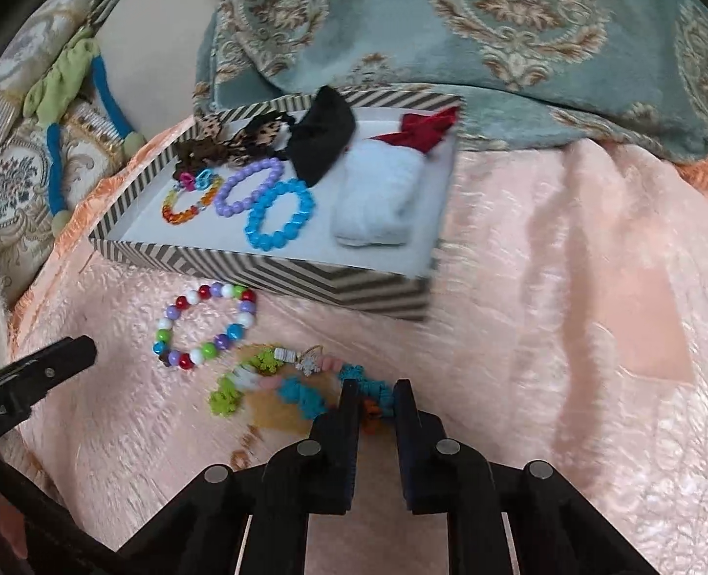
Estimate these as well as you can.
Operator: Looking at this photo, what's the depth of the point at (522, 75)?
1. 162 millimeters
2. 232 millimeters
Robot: 2. 232 millimeters
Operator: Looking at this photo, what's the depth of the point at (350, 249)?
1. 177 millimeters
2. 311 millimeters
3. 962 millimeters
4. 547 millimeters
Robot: 1. 177 millimeters
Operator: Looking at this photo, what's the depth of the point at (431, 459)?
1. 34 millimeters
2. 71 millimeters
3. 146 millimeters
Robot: 2. 71 millimeters
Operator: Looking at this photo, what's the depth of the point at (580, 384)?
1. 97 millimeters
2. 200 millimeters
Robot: 1. 97 millimeters
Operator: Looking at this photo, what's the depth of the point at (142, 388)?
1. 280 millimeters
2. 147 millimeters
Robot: 2. 147 millimeters
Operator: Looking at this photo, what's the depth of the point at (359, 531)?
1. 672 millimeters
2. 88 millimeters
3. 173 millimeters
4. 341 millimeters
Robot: 2. 88 millimeters
